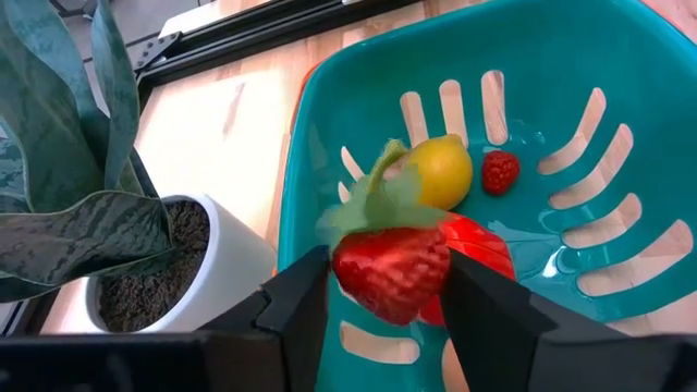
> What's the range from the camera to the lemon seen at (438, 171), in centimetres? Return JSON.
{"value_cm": 20.8}
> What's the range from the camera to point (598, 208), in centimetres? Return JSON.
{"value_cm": 19.3}
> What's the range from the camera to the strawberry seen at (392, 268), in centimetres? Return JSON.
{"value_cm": 9.0}
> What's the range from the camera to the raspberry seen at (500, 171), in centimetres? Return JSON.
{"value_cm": 21.9}
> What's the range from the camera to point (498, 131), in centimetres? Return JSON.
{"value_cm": 24.1}
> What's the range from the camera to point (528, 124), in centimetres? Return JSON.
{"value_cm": 23.1}
